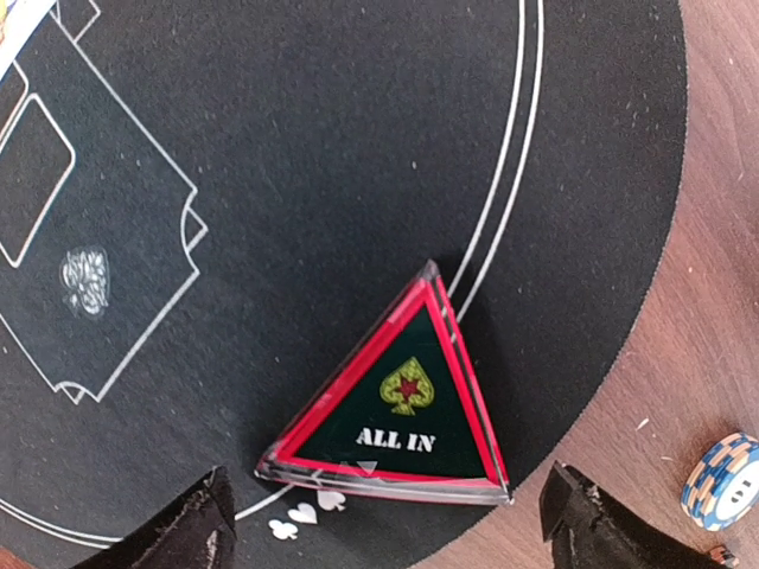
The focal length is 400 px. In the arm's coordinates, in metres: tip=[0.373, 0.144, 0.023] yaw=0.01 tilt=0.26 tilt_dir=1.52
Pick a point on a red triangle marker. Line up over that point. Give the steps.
Red triangle marker: pixel (399, 409)
Going straight down, the gripper lands at: (391, 487)
Error right in the image ~ 0.002 m
Error up in the image ~ 0.023 m
Image right, in the arm's axes = (cos(yaw), sin(yaw)) = (cos(0.01), sin(0.01)) = (1.000, 0.010)
Image up, in the arm's axes = (-sin(yaw), cos(yaw)) = (-0.010, 1.000)
Move = error right * image right + error up * image up = 0.002 * (1.000, 0.010) + 0.023 * (-0.010, 1.000) = (0.002, 0.023) m
Target = tip + move = (0.373, 0.144) + (0.002, 0.023) = (0.375, 0.167) m
Length of the move = sqrt(0.002**2 + 0.023**2) = 0.023 m
Lined up already (within 0.02 m)? 0.023 >= 0.02, so no
